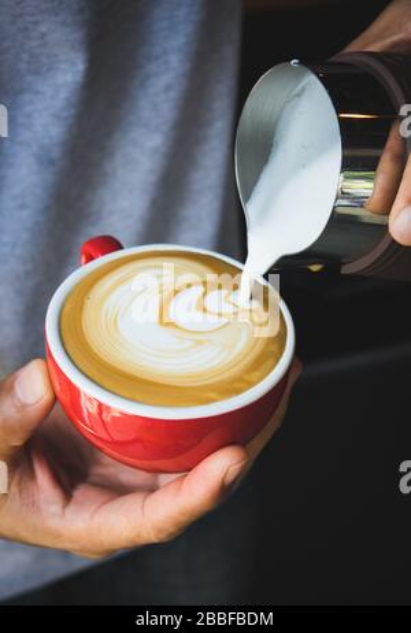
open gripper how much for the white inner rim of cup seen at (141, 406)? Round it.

Approx. 10 centimetres

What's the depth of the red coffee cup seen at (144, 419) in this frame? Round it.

Approx. 43 centimetres

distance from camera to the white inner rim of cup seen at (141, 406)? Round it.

Approx. 43 centimetres

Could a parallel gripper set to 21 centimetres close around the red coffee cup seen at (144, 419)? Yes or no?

Yes

